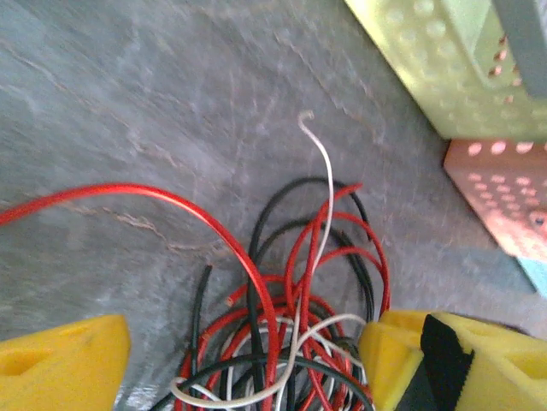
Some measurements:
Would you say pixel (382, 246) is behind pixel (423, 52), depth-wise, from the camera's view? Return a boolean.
True
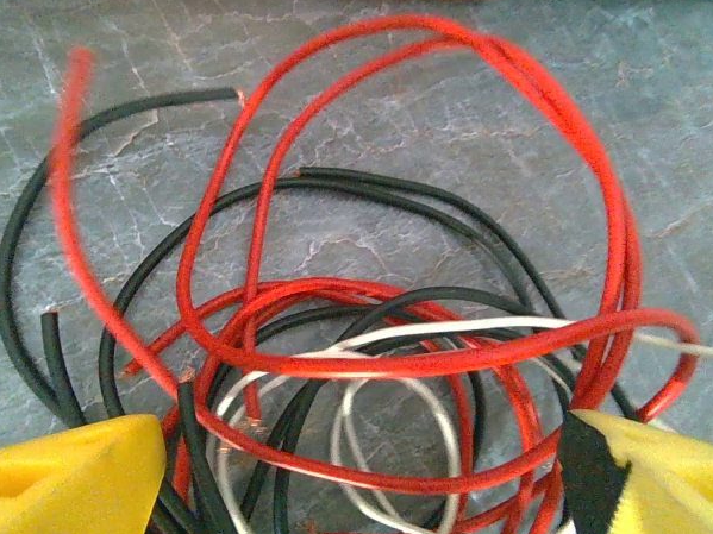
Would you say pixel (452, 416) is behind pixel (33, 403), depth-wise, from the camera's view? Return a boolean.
True
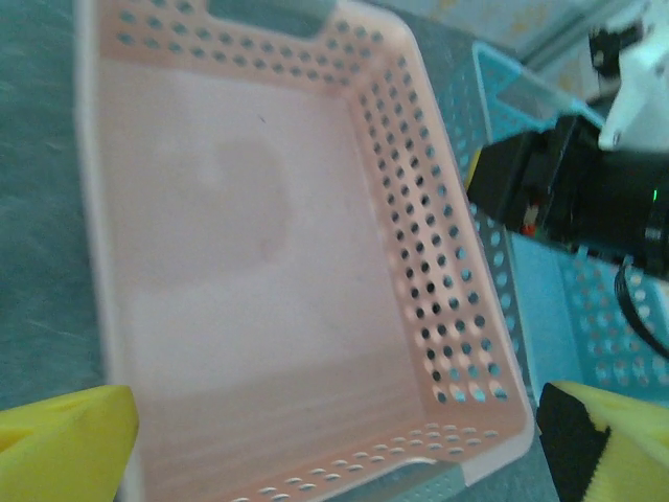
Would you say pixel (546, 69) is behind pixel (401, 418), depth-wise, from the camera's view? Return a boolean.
True
